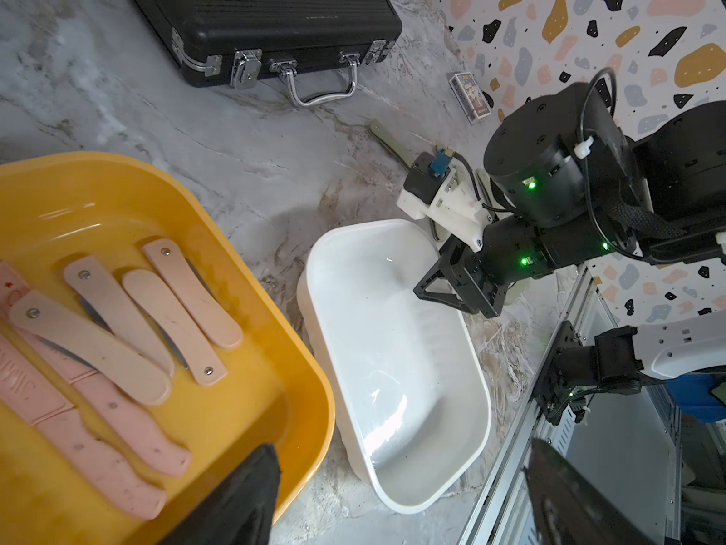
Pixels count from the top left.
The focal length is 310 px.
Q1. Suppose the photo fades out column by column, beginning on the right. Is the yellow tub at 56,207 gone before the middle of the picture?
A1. No.

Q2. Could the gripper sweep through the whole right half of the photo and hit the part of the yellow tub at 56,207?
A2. No.

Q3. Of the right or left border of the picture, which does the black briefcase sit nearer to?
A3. Left.

